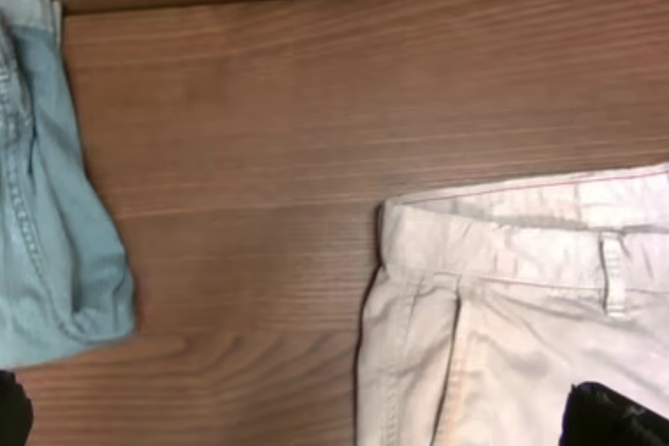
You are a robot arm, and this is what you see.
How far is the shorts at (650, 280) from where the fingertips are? 37.7cm.
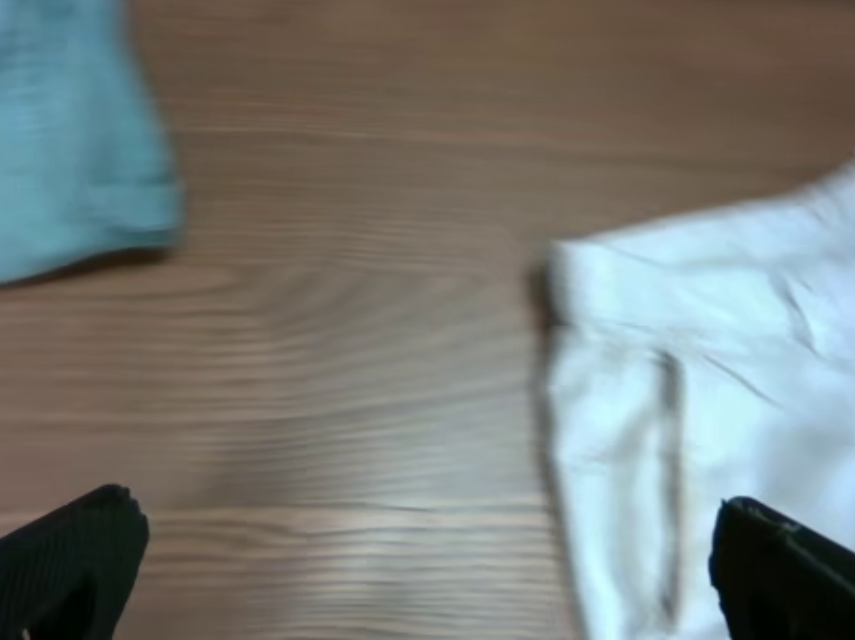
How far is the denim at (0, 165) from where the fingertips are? 29.6cm.
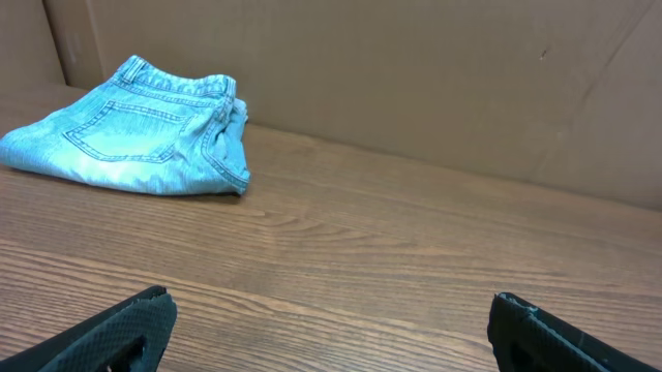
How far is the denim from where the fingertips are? 43.3cm.
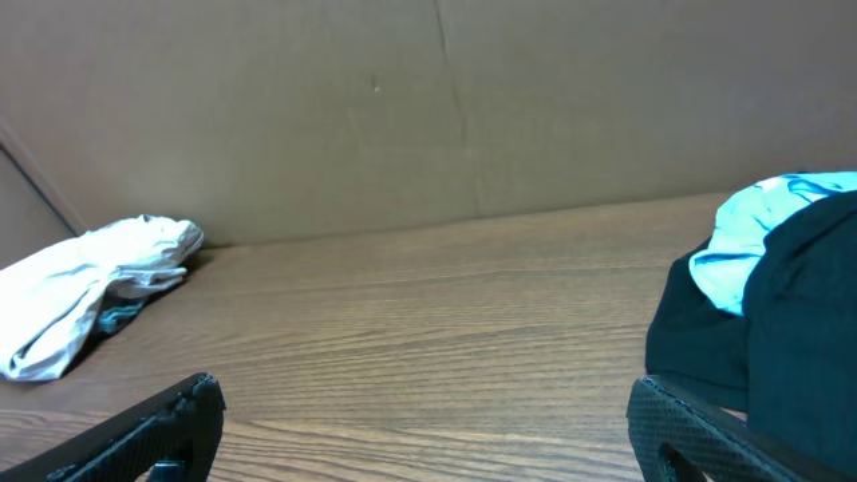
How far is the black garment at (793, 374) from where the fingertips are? 28.9cm.
